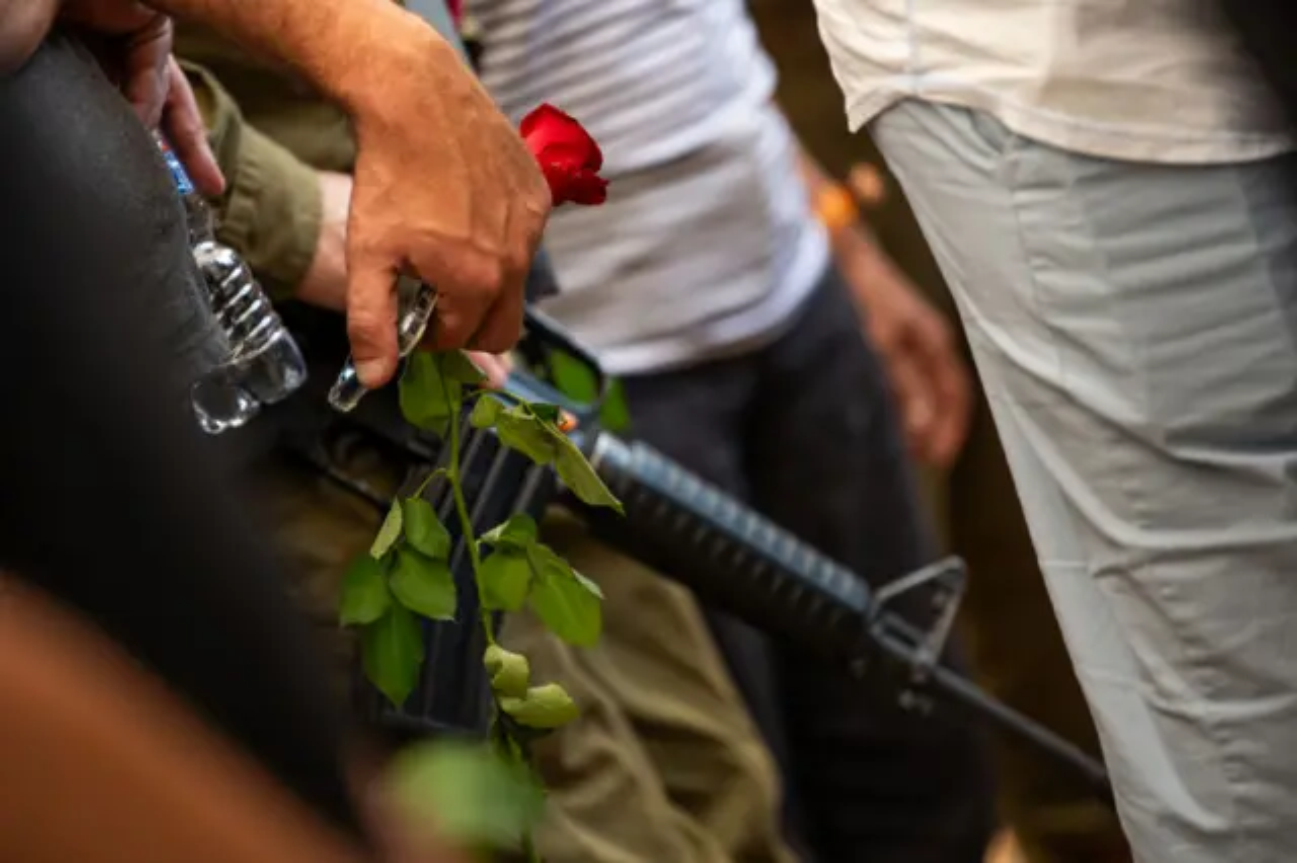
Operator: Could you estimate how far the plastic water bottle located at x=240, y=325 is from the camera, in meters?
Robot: Approximately 2.08 m.
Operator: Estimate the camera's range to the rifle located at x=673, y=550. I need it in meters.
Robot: Approximately 2.58 m.
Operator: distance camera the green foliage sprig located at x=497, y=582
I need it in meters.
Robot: Approximately 2.08 m.
